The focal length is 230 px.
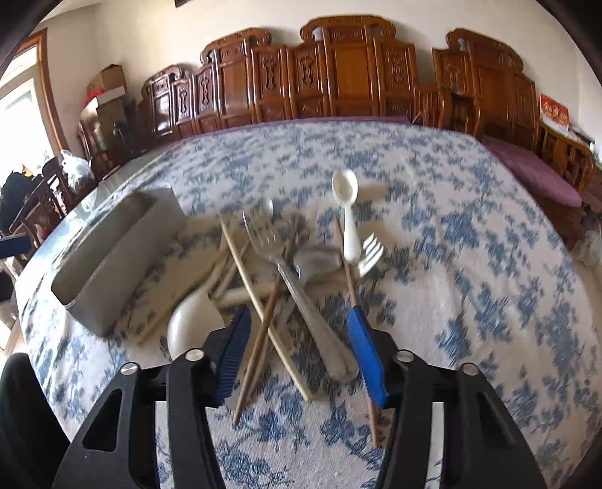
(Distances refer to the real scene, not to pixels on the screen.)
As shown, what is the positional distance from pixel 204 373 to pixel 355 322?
0.238 ft

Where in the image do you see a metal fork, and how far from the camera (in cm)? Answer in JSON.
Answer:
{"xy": [301, 290], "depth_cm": 17.3}

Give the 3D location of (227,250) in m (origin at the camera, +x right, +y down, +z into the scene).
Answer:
(-0.075, -0.004, 0.235)

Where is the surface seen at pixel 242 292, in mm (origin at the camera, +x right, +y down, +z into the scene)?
(-47, 31, 186)

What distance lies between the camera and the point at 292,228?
0.248 m

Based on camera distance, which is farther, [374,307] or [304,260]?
[304,260]

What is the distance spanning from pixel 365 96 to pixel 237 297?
122.6 centimetres

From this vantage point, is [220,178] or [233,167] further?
[233,167]

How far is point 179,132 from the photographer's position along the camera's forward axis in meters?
1.393

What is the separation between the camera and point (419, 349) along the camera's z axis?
135 mm

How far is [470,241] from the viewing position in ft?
0.641

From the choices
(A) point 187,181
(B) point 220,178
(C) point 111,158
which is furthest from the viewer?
(C) point 111,158

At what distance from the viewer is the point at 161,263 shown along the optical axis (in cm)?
23.7

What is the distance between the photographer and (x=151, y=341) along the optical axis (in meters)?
0.165

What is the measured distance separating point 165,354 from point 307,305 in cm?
12.5

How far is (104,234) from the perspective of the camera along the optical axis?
253 mm

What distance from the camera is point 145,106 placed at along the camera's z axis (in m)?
1.336

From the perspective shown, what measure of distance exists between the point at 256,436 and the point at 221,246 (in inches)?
7.37
